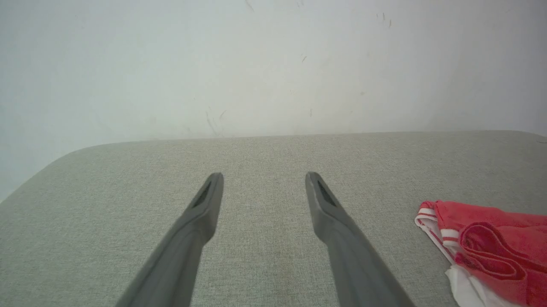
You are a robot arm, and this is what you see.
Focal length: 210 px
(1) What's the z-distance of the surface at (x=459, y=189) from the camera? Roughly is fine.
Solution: Close to 26 cm.
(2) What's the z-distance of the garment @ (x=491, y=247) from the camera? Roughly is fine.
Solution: Close to 17 cm.
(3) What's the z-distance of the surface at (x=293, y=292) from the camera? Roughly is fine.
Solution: Close to 17 cm.
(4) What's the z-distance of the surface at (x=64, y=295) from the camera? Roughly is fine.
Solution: Close to 17 cm.
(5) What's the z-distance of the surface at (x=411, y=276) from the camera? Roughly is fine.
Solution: Close to 18 cm.
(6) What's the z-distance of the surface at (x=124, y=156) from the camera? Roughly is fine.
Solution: Close to 37 cm.
